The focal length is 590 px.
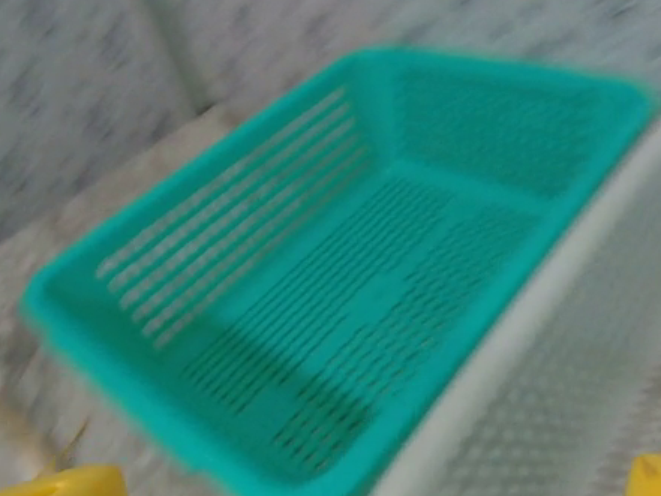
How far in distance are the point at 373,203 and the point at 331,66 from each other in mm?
121

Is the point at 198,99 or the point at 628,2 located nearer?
the point at 628,2

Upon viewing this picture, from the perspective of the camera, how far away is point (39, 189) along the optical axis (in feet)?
2.311

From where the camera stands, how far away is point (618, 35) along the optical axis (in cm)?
37.1

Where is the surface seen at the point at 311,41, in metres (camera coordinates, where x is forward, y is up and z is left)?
(0.586, 0.204, 0.019)

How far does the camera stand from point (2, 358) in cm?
48.6

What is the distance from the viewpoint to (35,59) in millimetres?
659

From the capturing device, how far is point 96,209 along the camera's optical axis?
0.630 metres

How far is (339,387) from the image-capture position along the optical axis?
0.376 m

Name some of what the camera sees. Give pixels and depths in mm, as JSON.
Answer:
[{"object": "teal basket", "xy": [337, 280], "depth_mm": 451}]

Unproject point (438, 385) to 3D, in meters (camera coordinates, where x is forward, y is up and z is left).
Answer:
(0.240, -0.058, -0.045)

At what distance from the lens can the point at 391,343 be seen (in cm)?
39.1

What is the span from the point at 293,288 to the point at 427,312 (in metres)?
0.112

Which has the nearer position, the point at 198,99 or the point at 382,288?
the point at 382,288

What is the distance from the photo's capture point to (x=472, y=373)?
23.7 centimetres

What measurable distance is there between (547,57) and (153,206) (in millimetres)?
298

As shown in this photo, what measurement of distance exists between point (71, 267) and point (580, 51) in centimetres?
36.6

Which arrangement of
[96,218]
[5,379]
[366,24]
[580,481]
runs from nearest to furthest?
1. [580,481]
2. [5,379]
3. [366,24]
4. [96,218]
